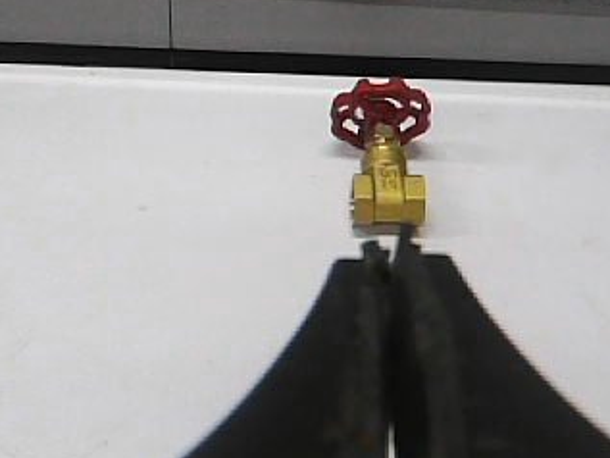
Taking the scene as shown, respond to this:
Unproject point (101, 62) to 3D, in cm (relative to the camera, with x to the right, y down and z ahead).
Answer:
(-11.8, -9.7, 55.2)

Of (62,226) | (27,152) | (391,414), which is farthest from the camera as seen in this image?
(27,152)

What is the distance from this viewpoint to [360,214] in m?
0.446

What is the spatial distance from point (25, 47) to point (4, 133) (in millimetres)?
72

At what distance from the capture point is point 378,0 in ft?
1.674

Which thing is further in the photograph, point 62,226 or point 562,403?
point 62,226

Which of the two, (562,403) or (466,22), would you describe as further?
(466,22)

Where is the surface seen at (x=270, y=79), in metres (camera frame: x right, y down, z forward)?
(-0.020, -0.086, 0.545)

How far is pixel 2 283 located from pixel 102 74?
0.530 ft

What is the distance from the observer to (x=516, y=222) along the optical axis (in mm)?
463

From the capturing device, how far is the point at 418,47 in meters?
0.545

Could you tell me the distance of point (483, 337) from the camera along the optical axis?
96 millimetres

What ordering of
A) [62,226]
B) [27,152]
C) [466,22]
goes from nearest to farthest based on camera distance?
[62,226], [27,152], [466,22]

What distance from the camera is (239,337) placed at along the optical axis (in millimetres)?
407

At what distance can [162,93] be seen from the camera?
0.531 meters

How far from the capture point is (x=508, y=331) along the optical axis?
41.1cm

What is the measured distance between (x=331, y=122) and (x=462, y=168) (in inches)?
3.06

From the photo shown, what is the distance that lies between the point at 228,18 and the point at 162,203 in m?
0.127

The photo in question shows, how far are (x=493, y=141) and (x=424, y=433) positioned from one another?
438 millimetres

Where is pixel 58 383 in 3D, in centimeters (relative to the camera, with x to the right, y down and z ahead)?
(-9.4, 5.8, 38.8)

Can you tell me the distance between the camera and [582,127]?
522 millimetres

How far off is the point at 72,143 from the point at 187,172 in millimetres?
63

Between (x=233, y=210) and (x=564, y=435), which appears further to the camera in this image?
(x=233, y=210)
